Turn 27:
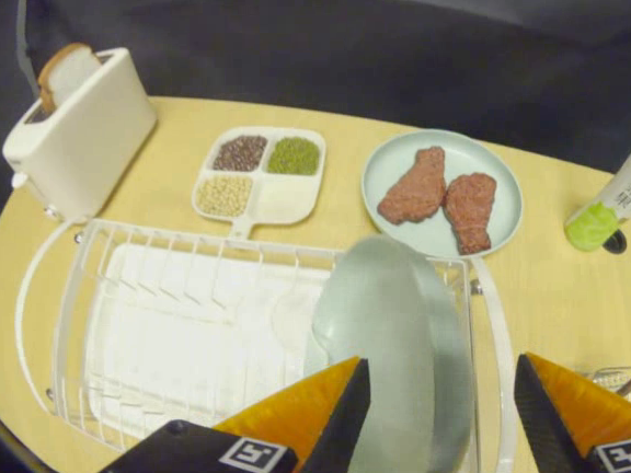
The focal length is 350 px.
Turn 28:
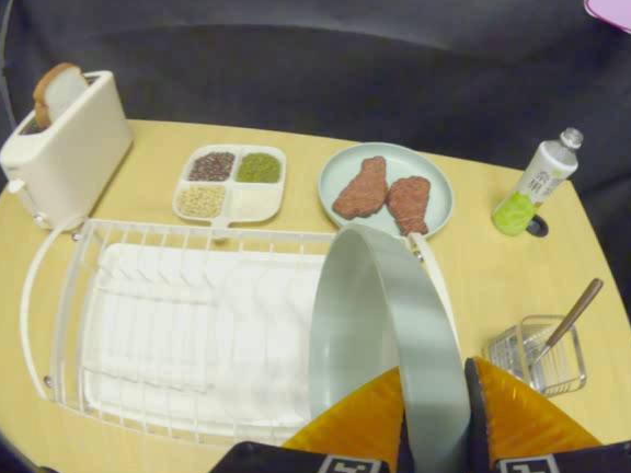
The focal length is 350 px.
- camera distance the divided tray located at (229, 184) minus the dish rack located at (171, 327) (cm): 15.8
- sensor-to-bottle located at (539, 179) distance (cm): 40.1
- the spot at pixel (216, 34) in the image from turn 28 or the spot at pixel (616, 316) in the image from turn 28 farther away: spot at pixel (216, 34) in the image from turn 28
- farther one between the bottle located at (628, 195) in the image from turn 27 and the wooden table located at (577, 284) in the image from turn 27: wooden table
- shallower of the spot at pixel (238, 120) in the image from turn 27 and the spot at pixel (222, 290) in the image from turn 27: spot at pixel (222, 290) in the image from turn 27
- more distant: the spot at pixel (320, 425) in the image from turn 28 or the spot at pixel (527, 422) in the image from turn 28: spot at pixel (320, 425) in the image from turn 28
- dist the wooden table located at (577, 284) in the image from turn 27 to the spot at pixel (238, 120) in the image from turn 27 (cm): 58.4
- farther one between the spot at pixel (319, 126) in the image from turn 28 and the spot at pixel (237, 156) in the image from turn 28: spot at pixel (319, 126) in the image from turn 28
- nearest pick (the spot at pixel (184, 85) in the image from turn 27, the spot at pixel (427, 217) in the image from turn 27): spot at pixel (427, 217) in the image from turn 27
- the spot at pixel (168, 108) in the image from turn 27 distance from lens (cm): 58.5
